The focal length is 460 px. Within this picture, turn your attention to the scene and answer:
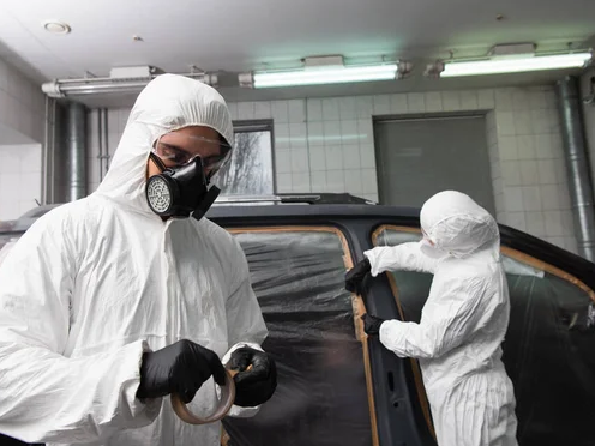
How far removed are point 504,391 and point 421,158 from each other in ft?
13.4

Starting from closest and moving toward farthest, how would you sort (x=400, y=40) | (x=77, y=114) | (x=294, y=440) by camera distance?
(x=294, y=440) < (x=400, y=40) < (x=77, y=114)

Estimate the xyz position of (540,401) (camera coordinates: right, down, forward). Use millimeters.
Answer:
(1096, 804, 2090)

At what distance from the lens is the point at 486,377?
76.3 inches

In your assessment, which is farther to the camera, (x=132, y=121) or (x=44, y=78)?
(x=44, y=78)

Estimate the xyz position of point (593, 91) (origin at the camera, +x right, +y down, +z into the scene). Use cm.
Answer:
(322, -143, 510)

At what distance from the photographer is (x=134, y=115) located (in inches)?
47.4

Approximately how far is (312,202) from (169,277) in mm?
1388

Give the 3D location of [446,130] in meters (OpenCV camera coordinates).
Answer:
(1.84, -1.14, 5.72)

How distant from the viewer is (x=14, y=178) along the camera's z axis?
16.2 feet

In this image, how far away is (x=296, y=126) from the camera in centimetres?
551

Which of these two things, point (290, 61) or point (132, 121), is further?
point (290, 61)

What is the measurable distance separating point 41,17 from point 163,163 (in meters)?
3.45

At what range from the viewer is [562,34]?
4.45 metres

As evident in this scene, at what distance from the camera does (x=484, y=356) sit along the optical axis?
6.40ft

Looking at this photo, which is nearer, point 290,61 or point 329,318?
point 329,318

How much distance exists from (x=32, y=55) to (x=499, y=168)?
16.8 feet

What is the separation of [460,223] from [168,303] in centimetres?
140

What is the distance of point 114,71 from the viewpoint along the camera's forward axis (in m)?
4.56

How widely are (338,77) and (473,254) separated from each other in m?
2.89

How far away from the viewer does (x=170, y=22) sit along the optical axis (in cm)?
388

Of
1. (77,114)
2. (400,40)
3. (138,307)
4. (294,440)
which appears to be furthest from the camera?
(77,114)

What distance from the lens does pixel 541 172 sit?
17.9 ft
